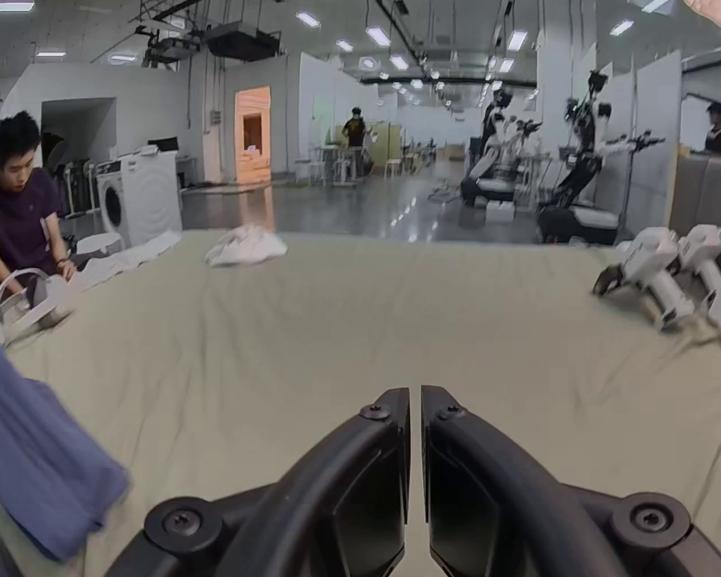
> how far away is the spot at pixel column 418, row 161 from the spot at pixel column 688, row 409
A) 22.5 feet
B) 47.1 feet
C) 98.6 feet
A
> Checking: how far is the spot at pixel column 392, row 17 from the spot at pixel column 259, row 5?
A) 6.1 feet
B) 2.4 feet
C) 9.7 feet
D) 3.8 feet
C
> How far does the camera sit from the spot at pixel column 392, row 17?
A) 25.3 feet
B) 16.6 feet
B
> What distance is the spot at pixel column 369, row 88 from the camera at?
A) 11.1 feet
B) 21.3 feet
B
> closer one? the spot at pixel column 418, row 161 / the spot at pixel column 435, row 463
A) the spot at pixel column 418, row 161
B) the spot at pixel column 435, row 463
B
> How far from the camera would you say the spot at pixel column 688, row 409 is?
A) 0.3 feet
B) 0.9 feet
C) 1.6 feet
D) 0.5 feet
B
